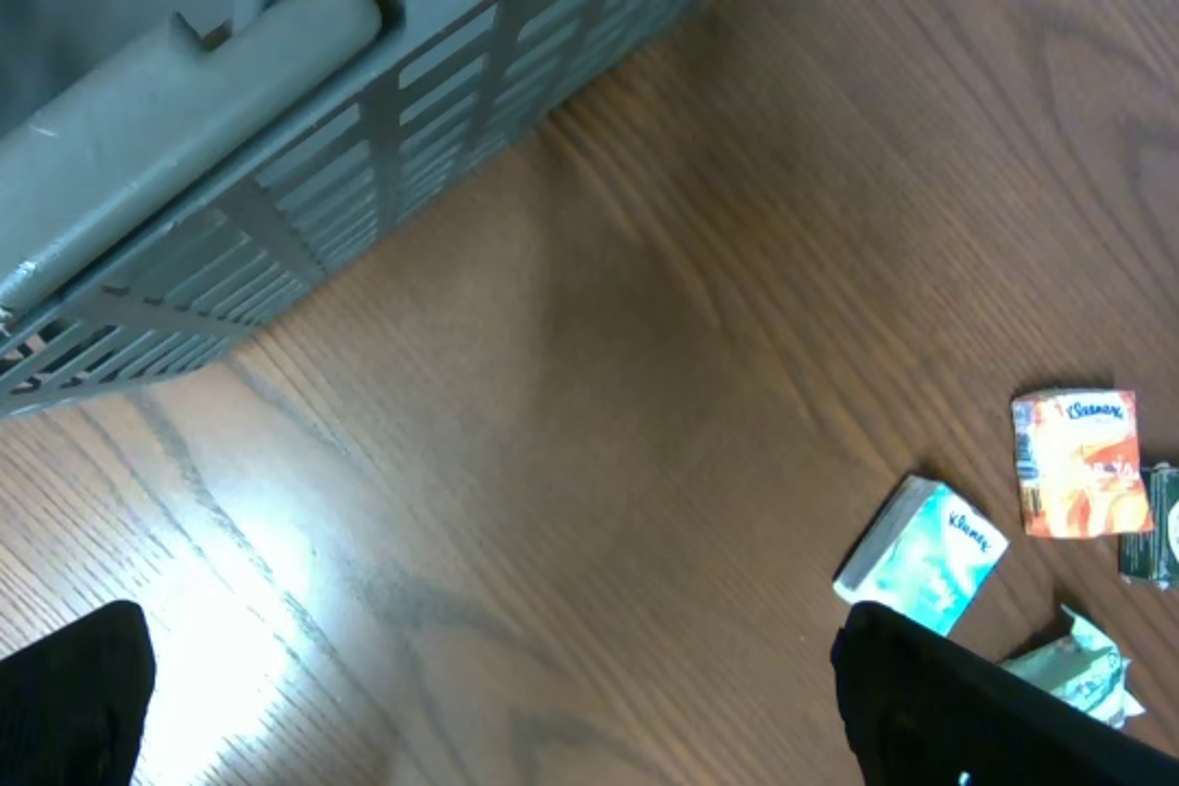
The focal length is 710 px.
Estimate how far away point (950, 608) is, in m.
0.35
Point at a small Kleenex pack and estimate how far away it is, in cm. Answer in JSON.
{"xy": [931, 549], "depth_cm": 34.7}
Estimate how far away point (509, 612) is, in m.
0.36
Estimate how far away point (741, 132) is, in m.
0.37
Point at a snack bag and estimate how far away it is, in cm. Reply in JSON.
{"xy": [1077, 424], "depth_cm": 35.3}
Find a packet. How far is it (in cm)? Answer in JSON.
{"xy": [1077, 667], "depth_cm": 35.6}
